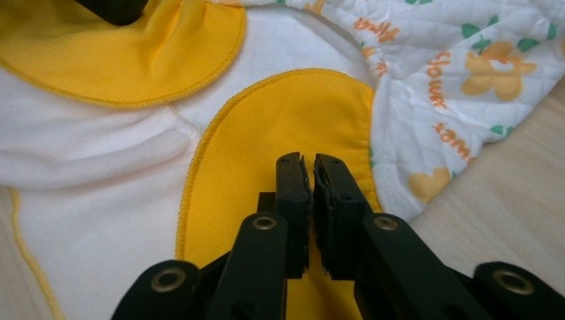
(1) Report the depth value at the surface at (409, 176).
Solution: About 11.5 centimetres.
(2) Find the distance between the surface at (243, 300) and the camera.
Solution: About 4.7 centimetres.
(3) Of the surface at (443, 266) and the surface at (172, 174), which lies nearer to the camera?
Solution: The surface at (443, 266).
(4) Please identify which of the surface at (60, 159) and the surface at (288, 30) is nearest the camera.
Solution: The surface at (60, 159).
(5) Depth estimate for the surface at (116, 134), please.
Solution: About 13.2 centimetres.
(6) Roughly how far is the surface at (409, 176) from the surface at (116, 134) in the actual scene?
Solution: About 12.9 centimetres.
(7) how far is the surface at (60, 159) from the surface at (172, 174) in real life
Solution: About 5.2 centimetres.
